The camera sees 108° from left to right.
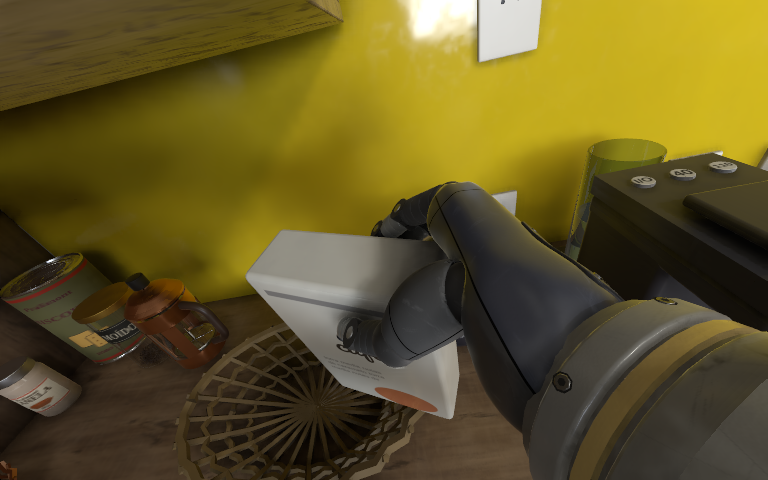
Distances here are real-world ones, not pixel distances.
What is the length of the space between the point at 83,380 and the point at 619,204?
3.063 feet

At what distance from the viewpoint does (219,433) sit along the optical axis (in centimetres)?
37.2

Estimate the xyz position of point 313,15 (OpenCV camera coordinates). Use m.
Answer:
(-0.057, -0.182, 0.227)

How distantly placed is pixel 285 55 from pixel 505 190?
41.3 centimetres

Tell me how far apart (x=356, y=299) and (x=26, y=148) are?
0.642m

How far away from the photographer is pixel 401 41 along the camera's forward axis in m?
0.377

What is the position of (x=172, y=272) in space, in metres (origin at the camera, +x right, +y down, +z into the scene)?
(-0.453, 0.070, 0.598)

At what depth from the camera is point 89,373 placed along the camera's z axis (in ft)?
1.803

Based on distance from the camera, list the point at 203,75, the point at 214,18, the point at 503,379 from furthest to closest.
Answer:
the point at 203,75, the point at 214,18, the point at 503,379

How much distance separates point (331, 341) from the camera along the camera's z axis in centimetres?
22.2

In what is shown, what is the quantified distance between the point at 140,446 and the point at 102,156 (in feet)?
1.485

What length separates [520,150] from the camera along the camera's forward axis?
1.539 feet

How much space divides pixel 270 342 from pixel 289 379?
9.6 centimetres

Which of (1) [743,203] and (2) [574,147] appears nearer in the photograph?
(1) [743,203]

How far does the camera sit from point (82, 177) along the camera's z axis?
471 mm

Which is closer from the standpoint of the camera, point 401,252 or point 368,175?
point 401,252

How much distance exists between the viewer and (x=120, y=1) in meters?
0.087

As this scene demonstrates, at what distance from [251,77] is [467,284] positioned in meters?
0.446

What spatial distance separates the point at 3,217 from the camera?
0.502 meters

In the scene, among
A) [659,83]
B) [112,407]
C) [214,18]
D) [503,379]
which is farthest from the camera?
[112,407]

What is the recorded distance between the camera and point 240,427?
40.7 centimetres

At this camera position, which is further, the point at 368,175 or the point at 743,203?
the point at 368,175

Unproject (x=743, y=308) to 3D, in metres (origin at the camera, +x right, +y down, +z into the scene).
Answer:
(0.284, 0.054, 0.220)
